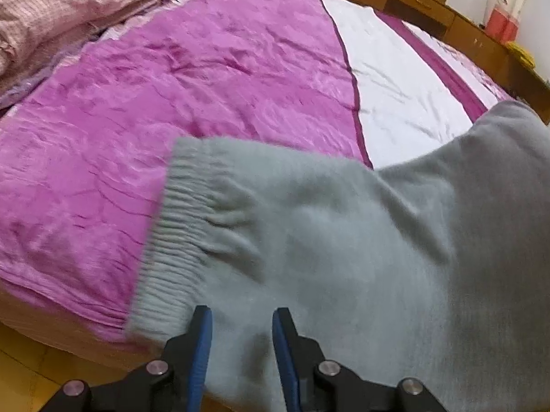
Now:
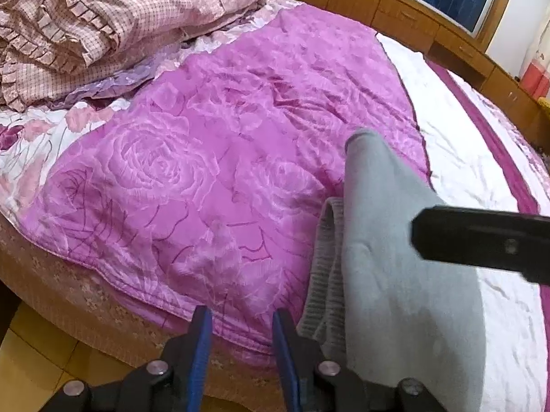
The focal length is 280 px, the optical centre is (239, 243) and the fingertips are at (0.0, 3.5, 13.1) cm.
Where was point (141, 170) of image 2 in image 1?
[8, 164]
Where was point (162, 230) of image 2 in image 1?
[16, 214]
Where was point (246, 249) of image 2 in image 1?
[79, 217]
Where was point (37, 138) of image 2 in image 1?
out of view
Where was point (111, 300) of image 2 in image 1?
[4, 288]
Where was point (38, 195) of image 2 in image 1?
out of view
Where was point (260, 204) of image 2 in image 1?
[116, 170]
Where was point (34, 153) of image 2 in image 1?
out of view
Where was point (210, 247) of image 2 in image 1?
[51, 222]
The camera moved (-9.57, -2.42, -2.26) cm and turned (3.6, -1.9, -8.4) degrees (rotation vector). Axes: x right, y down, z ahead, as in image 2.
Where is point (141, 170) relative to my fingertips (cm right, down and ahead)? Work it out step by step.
Match in image 1: (8, 164)
Lens distortion: too large to triangulate
Depth ≈ 19.2 cm
Right of the camera ≈ -7.2 cm
Down from the camera ≈ -5.4 cm
From the fingertips = (right, down, depth) - fingertips = (-7.2, -5.4, 19.2) - (0.0, 3.5, 13.1) = (-7.2, -8.9, 6.1) cm
If I closed now, would that point be between the fingertips? no
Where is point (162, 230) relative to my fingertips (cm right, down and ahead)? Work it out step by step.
Match in image 1: (16, 214)
Lens distortion: too large to triangulate
Depth ≈ 17.9 cm
Right of the camera ≈ -5.1 cm
Down from the camera ≈ -0.9 cm
From the fingertips = (right, down, depth) - fingertips = (-5.1, -0.9, 17.9) - (0.0, 3.5, 13.1) = (-5.1, -4.4, 4.8) cm
If I closed now, would that point be between the fingertips? no
